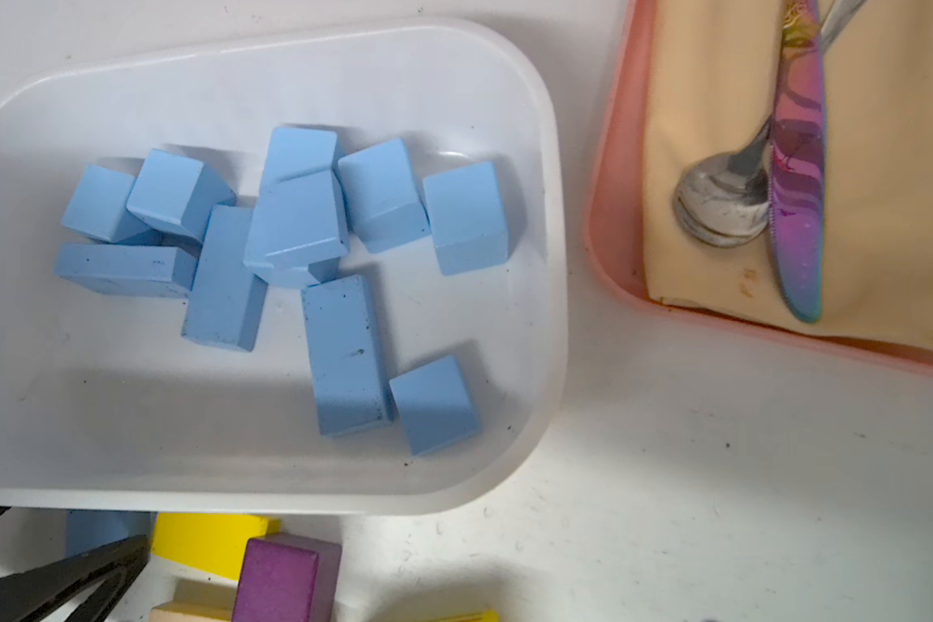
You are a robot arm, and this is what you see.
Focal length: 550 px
1. Do you know how wide the blue cube at (462, 192) is in mm?
About 29 millimetres
2. Could you estimate how far the blue cube at (462, 192) is from the camera in mm?
About 219 millimetres
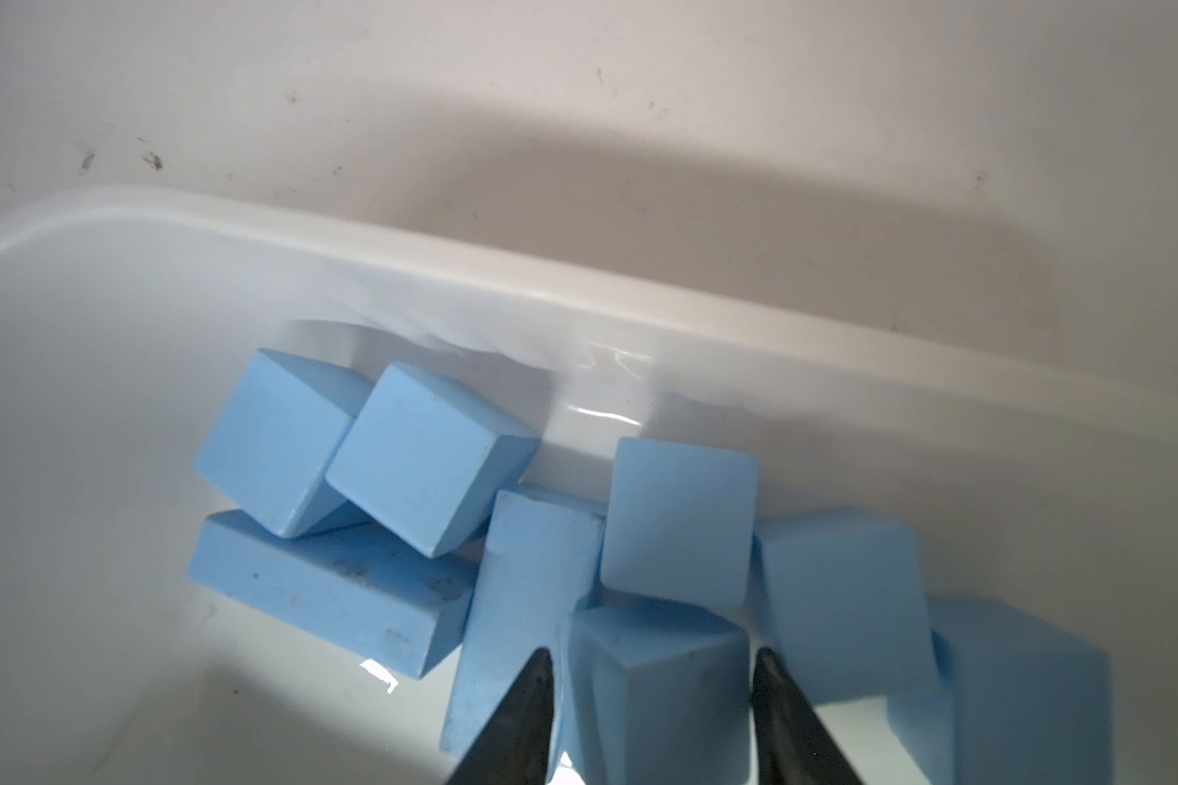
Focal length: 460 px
3. Could you estimate how far the blue cube at (295, 402) is from the camera in mm?
About 105 millimetres
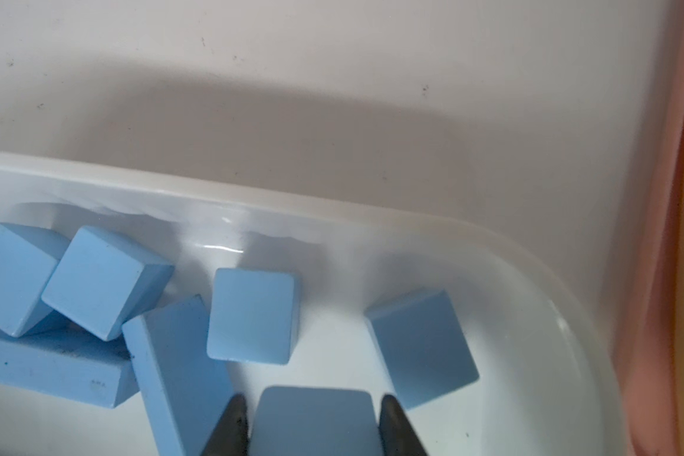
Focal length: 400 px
4. Could you estimate how far the blue block at (184, 380) is from the camera in mm?
About 146 millimetres
